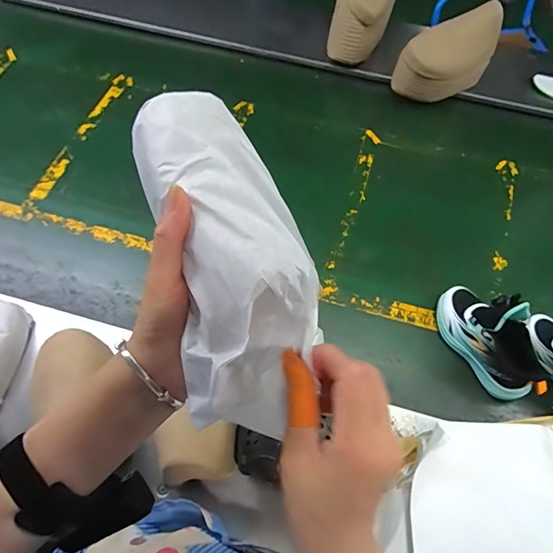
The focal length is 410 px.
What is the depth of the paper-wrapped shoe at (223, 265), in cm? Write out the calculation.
Edge pixels: (201, 91), (276, 440)
Actual size across the view ≈ 23.1 cm
Apparent size = √((276 - 201)² + (440 - 91)²) = 357 px
Depth = focal length × actual size / apparent size = 410 × 23.1 / 357 = 26.5 cm
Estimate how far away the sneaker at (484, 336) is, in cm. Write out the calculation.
Edge pixels: (502, 296), (502, 401)
Actual size across the view ≈ 16.3 cm
Apparent size = 401 - 296 = 105 px
Depth = focal length × actual size / apparent size = 410 × 16.3 / 105 = 63.6 cm
